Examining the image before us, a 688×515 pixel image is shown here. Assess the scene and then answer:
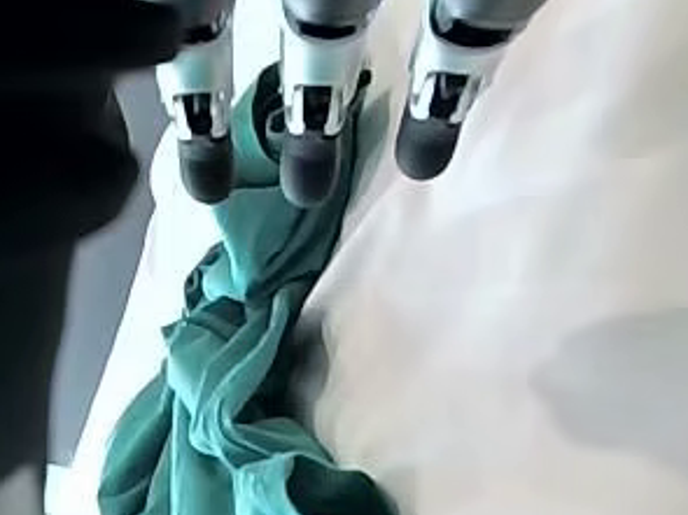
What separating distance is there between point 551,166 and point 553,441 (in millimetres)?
83

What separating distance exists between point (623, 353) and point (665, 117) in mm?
61

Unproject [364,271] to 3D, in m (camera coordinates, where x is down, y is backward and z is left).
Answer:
(0.006, -0.313, -0.008)

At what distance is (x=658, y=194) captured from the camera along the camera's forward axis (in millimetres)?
192

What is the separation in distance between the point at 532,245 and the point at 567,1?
0.079 meters

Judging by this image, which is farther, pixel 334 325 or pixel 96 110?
pixel 334 325

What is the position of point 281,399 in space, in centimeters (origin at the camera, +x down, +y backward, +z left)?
(6.9, -33.6, 3.0)

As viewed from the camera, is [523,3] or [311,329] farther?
[311,329]

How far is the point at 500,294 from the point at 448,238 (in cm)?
4.1

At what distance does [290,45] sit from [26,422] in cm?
9.4

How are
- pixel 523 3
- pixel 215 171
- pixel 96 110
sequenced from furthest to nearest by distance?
pixel 215 171, pixel 523 3, pixel 96 110

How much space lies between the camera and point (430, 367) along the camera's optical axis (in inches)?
9.62

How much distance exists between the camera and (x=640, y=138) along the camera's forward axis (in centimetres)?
20.2

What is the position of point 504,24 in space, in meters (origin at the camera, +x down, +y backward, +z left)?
(-0.036, -0.118, -0.024)

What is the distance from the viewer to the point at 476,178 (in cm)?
26.0

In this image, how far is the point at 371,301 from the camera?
0.971ft

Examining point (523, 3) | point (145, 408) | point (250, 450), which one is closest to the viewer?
point (523, 3)

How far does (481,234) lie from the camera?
0.247 metres

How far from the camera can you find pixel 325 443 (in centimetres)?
28.5

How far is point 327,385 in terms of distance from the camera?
0.302 m

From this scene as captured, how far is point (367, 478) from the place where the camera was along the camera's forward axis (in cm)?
23.6

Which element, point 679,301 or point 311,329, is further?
point 311,329

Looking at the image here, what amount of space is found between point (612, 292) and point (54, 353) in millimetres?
155
